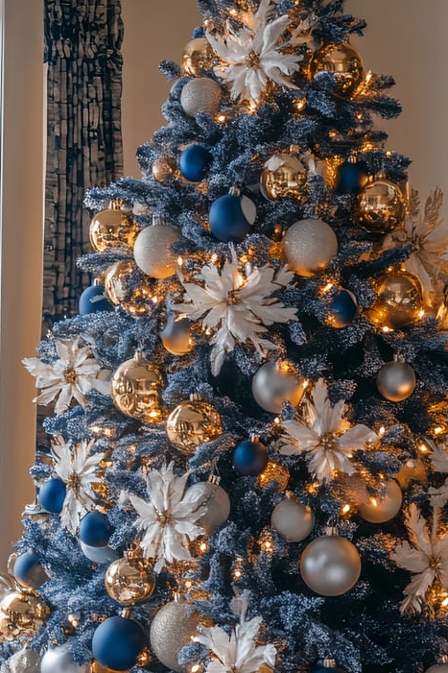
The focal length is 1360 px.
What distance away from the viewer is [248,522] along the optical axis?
3227 millimetres

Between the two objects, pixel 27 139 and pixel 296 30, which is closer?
pixel 296 30

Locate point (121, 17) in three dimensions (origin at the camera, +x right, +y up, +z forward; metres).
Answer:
(-0.33, 1.04, 4.53)

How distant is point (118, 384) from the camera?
10.8ft

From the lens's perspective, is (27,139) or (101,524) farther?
(27,139)

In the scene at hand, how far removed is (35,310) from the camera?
439cm

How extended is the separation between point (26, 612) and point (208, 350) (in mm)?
848

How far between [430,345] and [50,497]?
1.05 m

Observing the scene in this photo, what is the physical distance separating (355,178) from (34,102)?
1.48 m

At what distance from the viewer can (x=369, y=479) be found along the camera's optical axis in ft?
10.4

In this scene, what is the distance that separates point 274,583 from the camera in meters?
3.19

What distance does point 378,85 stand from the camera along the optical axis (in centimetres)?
347

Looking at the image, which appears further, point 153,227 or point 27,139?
point 27,139

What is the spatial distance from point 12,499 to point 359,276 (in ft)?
5.13

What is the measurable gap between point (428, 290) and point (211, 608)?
37.6 inches

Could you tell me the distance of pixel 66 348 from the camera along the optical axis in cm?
352

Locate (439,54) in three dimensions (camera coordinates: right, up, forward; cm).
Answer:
(76, 99, 481)

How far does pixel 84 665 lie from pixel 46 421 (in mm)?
646

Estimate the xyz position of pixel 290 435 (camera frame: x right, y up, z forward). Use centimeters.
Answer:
(15, -23, 310)

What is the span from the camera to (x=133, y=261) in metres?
3.42

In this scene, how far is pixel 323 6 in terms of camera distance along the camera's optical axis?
350 cm
